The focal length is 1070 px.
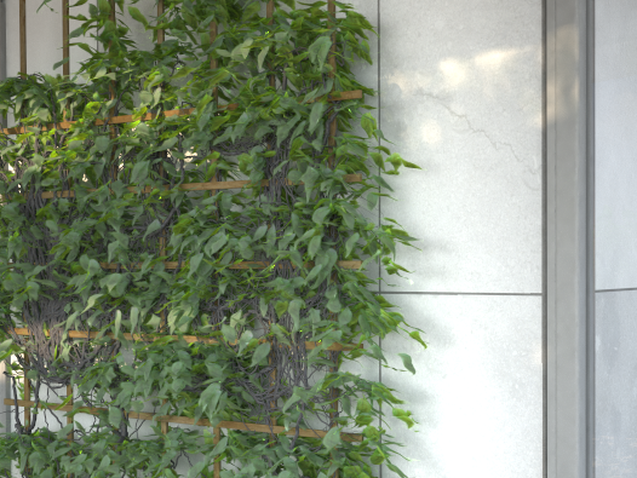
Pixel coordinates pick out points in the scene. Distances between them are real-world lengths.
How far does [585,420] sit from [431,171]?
729mm

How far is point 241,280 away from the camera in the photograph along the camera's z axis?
9.85 ft

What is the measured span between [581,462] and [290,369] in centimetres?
79

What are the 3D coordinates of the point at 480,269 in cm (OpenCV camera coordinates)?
(40, 7, 261)

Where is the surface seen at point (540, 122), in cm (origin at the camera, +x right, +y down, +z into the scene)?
(53, -28, 252)

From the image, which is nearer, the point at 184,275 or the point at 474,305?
the point at 474,305

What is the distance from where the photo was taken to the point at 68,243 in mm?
3092

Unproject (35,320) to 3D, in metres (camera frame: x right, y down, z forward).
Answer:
(-0.87, 0.25, 3.40)

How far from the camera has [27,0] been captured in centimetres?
367

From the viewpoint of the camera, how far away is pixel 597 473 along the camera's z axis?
2.44 meters

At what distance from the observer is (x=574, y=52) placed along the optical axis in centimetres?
245

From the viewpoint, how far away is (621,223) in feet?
7.92

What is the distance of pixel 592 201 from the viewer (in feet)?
8.07

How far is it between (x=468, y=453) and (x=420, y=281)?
448 millimetres

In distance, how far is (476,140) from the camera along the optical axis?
2627 millimetres

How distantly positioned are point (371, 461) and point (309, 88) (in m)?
0.96

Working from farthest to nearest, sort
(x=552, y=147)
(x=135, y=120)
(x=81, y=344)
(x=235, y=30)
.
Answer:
(x=81, y=344)
(x=135, y=120)
(x=235, y=30)
(x=552, y=147)

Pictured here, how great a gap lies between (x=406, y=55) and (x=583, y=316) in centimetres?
82

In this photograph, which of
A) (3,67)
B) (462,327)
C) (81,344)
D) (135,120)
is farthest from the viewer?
(3,67)

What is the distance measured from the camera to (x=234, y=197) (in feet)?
9.81

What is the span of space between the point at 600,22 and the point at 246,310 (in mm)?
1246

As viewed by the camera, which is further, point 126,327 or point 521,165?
point 126,327

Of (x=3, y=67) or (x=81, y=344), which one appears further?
(x=3, y=67)
